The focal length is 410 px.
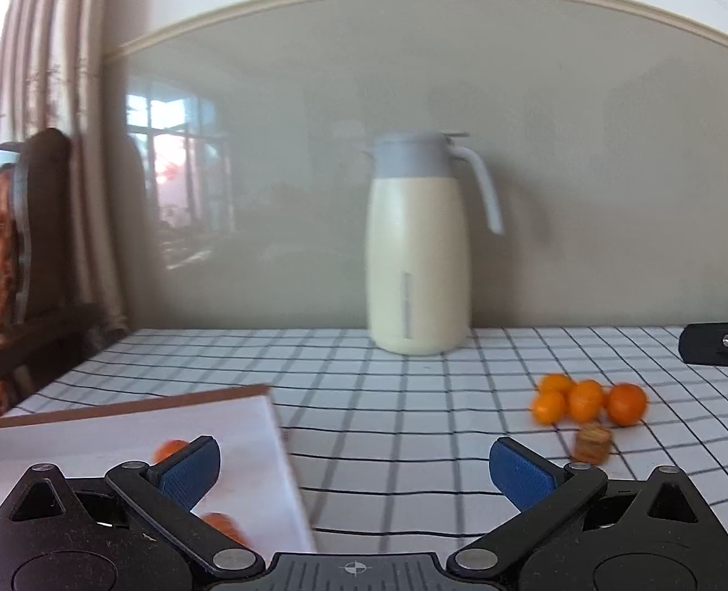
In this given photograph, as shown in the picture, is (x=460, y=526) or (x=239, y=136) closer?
(x=460, y=526)

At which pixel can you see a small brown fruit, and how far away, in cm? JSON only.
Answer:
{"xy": [594, 442], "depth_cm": 26.0}

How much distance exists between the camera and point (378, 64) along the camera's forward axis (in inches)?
21.94

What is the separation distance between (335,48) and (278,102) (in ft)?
0.41

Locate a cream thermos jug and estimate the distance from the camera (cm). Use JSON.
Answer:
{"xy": [417, 252], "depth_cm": 47.0}

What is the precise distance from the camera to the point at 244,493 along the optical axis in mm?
258

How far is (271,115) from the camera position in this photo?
59.5 centimetres

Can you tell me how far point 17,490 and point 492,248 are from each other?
606 millimetres

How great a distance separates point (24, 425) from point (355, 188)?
20.61 inches

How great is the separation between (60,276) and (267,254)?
388 millimetres

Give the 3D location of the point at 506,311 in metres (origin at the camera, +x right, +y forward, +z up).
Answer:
(0.219, 0.606, -0.021)

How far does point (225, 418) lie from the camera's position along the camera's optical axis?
12.52 inches

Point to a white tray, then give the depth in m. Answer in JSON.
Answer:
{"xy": [246, 429], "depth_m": 0.322}

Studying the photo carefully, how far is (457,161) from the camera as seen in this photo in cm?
53.2

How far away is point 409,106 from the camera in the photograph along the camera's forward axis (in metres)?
0.57

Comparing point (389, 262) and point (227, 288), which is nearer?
point (389, 262)

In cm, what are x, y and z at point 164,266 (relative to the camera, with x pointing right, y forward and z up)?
(-35.5, 67.4, 5.9)

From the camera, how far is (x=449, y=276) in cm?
48.3

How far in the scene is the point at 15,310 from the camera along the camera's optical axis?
49.6cm
